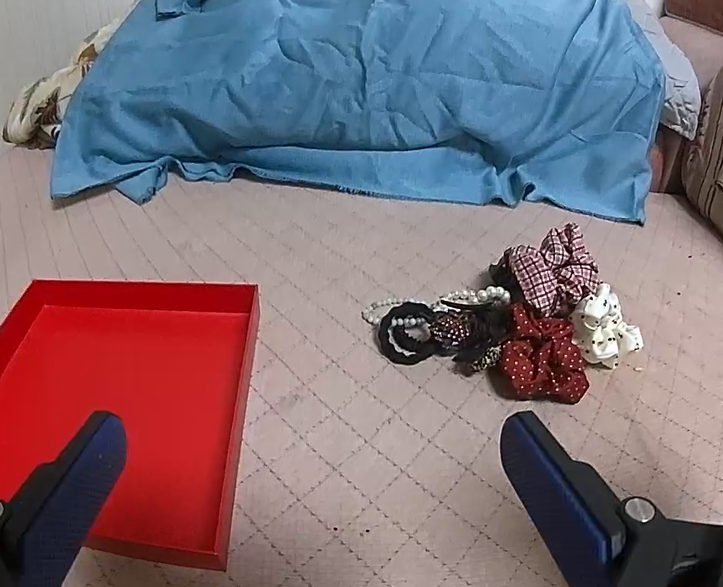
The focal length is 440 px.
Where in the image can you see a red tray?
(241, 381)

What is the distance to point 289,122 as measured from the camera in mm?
575

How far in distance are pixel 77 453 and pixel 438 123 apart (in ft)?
1.967

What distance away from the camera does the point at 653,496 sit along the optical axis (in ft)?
0.852

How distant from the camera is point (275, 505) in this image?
0.255m

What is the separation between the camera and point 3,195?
53.7 cm

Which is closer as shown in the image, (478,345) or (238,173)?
(478,345)

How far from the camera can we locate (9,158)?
0.634 metres

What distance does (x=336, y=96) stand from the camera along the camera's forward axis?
561mm

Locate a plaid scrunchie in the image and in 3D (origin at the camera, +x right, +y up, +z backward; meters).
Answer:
[554,262], at (0.175, 0.027, -0.372)

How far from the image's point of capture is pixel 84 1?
2.278 feet

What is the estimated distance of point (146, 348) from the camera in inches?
13.38

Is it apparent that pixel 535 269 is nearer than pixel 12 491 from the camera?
No

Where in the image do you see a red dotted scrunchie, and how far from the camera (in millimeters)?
(543, 363), 348 millimeters

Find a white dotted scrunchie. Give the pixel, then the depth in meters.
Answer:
(608, 334), 0.355 meters

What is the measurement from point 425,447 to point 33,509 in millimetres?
273

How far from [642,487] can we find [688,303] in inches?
11.29

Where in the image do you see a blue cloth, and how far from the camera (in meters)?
(364,72), 0.546 meters

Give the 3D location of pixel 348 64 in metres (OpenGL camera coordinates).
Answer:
(-0.011, 0.312, -0.545)

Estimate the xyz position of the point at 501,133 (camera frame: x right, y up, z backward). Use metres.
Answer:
(0.204, 0.225, -0.582)

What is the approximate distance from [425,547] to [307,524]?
0.247ft

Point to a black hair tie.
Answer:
[403, 338]

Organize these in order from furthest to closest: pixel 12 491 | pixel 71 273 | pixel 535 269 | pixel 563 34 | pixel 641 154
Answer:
pixel 641 154
pixel 563 34
pixel 71 273
pixel 535 269
pixel 12 491
